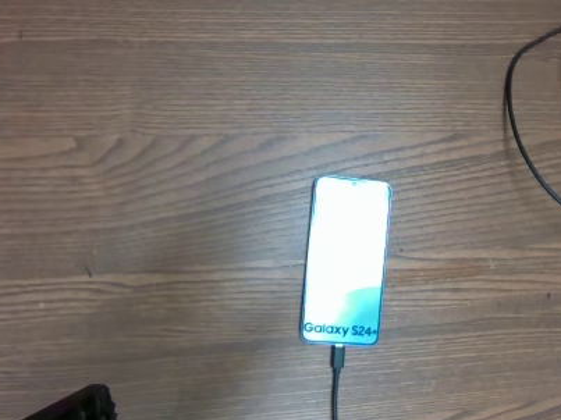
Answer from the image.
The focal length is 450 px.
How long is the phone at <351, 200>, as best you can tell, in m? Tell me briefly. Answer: Physically, the phone at <351, 200> is about 0.157 meters in length.
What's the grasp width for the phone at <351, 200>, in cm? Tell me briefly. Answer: The true width of the phone at <351, 200> is 7.7 centimeters.
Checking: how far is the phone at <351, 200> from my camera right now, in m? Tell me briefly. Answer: In this image, the depth of the phone at <351, 200> is roughly 0.436 meters.
